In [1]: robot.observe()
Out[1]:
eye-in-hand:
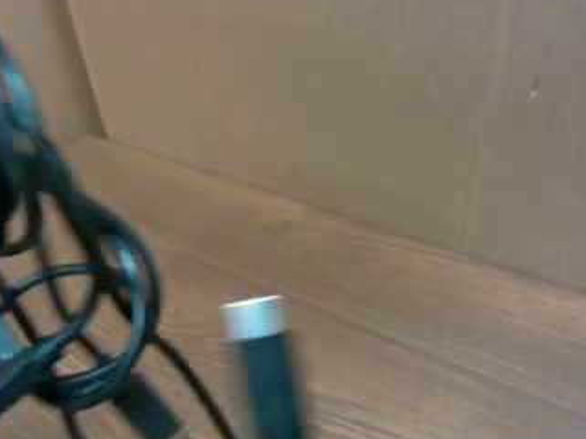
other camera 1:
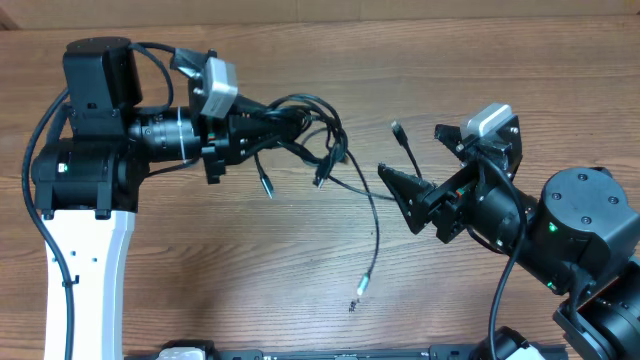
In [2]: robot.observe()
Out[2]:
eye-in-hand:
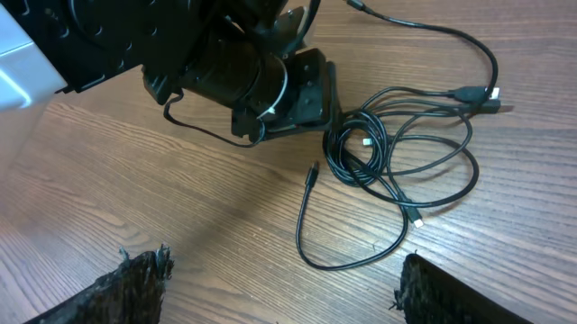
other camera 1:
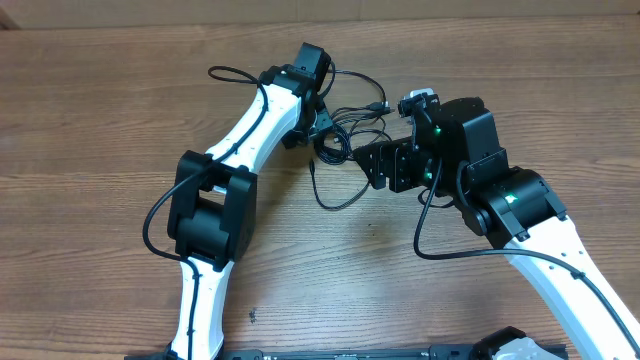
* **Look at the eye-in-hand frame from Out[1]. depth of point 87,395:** 0.164 m
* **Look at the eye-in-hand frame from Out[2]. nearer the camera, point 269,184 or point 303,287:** point 303,287
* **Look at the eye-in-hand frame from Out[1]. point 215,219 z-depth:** 0.860 m
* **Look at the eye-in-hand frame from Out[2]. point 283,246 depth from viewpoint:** 0.359 m
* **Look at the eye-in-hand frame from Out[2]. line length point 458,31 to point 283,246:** 0.340 m
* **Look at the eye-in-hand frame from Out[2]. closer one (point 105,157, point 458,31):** point 458,31
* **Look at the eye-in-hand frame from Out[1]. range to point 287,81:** 0.775 m
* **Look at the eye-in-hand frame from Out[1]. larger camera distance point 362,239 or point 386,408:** point 362,239
